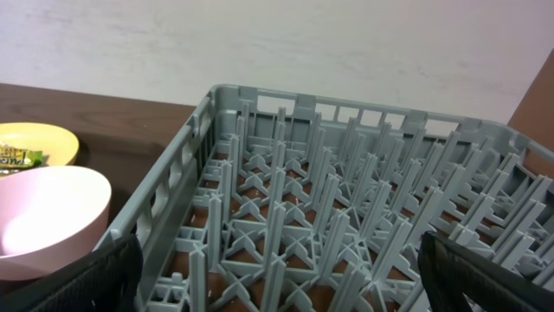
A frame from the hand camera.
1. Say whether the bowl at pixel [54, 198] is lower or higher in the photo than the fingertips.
Higher
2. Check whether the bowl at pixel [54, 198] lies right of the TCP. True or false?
False
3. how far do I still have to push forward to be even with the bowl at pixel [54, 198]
Roughly 174 mm
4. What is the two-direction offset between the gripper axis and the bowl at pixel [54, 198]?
232 mm left, 92 mm down
